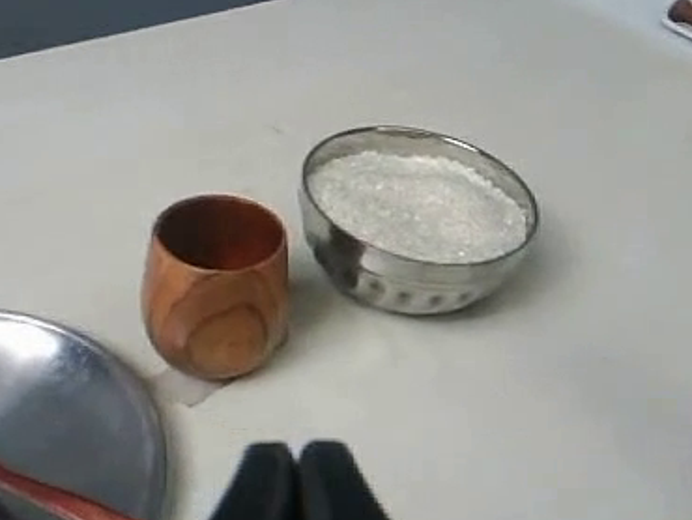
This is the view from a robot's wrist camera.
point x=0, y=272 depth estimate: 20.2 inches
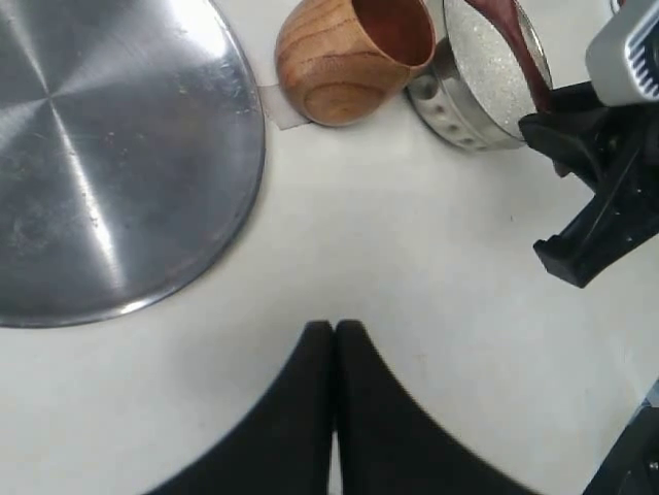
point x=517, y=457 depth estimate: 14.4 inches
